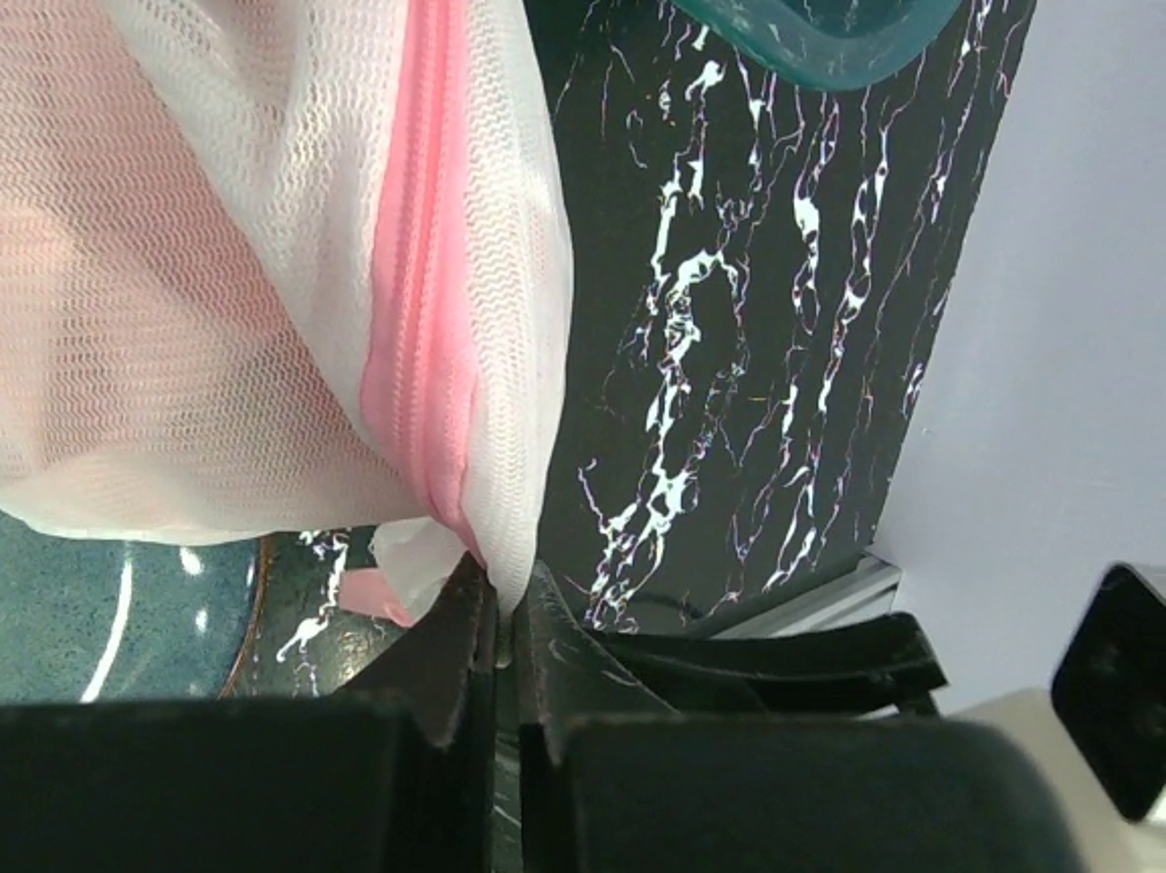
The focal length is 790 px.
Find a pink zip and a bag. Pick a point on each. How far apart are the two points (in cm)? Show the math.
Pink zip: at (423, 360), depth ≈ 12.7 cm
Bag: at (225, 267), depth ≈ 14.9 cm
Gap in the image plane ≈ 4.6 cm
Depth gap = 14.9 - 12.7 = 2.2 cm
Straight-line distance = sqrt(gap in the image plane^2 + depth gap^2) = sqrt(4.6^2 + 2.2^2) = 5.1 cm
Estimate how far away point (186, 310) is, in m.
0.151
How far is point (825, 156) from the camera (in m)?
0.379
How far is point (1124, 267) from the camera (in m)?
0.469
